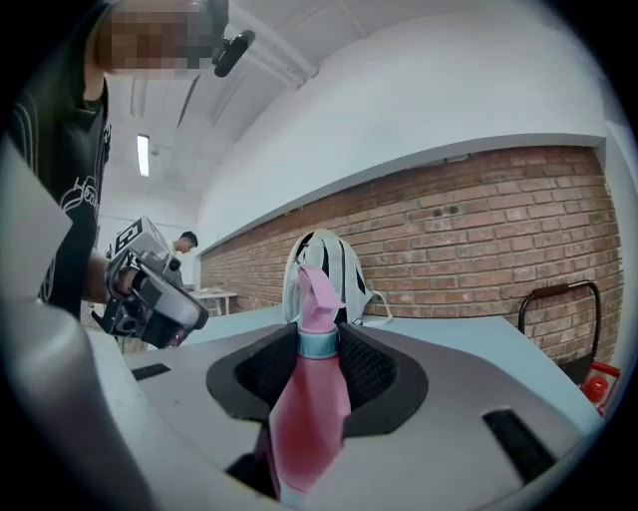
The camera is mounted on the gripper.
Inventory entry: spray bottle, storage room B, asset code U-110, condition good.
1. What is the distance between the camera and the spot at pixel (220, 220)? Use feet.
Relative to the camera, the spot at pixel (220, 220) sits at a depth of 6.1 ft.
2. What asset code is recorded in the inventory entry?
The recorded asset code is U-110.
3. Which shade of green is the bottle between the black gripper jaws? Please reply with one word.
Pink.
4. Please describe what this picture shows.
A wide-angle view shows a pink bottle with a teal collar between black gripper jaws, with a white and black bag behind it, a person holding a device at the left, and a brick wall in the background.
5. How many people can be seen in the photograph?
Two people can be seen in the photograph.
